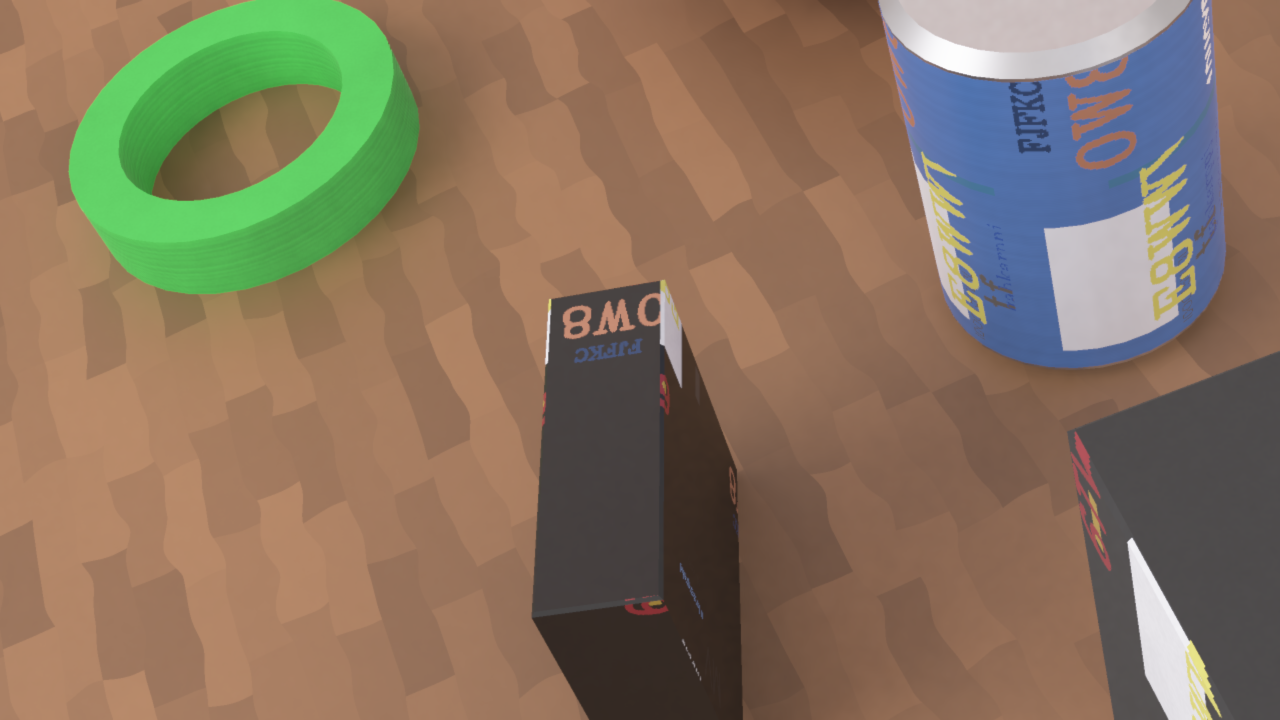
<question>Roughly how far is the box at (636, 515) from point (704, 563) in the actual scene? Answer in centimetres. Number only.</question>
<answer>4</answer>
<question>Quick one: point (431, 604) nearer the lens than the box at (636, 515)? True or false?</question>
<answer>false</answer>
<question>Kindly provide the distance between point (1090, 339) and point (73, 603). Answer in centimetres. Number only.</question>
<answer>28</answer>
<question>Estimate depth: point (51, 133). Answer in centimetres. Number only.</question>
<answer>69</answer>
